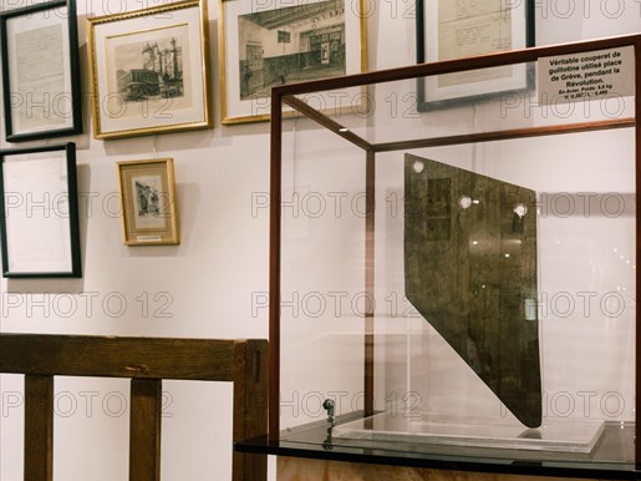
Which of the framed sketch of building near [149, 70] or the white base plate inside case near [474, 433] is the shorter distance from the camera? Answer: The white base plate inside case
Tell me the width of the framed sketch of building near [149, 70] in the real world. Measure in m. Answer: 0.33 m
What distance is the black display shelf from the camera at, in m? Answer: 1.85 m
